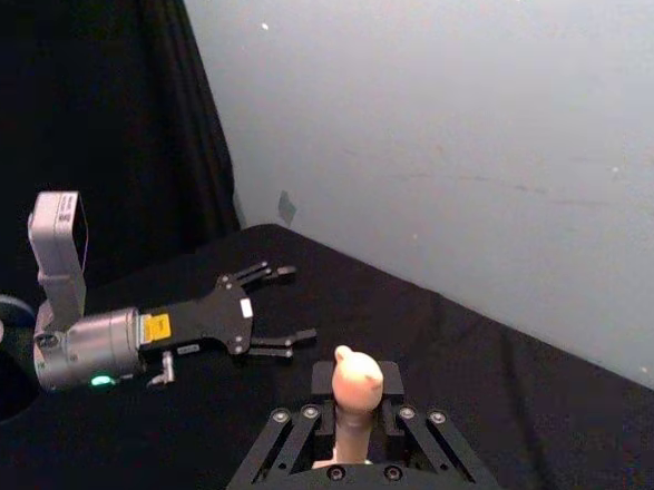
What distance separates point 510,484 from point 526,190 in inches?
10.70

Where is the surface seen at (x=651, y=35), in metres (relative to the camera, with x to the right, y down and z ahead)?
(0.241, -0.156, 0.316)

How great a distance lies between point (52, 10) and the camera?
29.33 inches

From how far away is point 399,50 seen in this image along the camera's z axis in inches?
19.67

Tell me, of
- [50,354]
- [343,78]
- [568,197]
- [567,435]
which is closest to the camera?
[50,354]

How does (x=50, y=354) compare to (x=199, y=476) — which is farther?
(x=199, y=476)

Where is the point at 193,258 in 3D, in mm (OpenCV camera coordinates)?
(-245, 25, 809)

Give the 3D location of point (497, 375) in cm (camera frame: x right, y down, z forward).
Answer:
(17.7, 13.6, 45.3)

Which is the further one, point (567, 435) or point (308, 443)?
point (567, 435)

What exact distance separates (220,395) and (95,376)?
0.526ft

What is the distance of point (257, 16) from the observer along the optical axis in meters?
0.687

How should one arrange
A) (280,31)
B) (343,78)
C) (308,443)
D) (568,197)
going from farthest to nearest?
(280,31)
(343,78)
(568,197)
(308,443)

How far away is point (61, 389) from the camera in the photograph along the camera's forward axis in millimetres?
353

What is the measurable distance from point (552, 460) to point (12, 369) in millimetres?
435

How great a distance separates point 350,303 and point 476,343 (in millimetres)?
182

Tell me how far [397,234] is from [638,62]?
0.356 m

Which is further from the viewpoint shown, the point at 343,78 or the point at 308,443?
the point at 343,78

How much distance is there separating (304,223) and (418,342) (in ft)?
1.225

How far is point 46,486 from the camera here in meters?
0.407

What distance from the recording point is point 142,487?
1.296 feet

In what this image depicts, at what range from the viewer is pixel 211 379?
1.696 feet

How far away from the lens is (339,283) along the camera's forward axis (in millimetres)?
662

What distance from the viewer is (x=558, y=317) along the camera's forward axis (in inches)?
18.54
